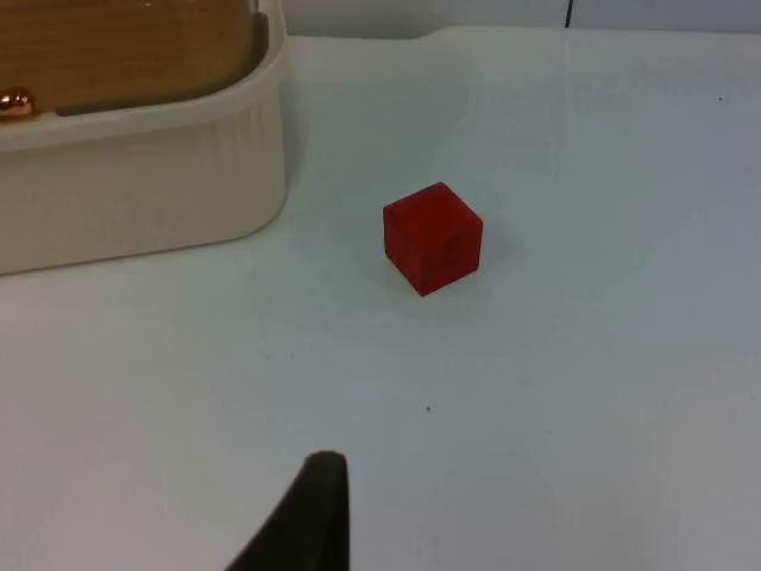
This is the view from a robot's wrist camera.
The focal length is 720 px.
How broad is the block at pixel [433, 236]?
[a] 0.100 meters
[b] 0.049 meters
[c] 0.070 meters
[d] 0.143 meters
c
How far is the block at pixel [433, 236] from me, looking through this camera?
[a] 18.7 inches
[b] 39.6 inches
a
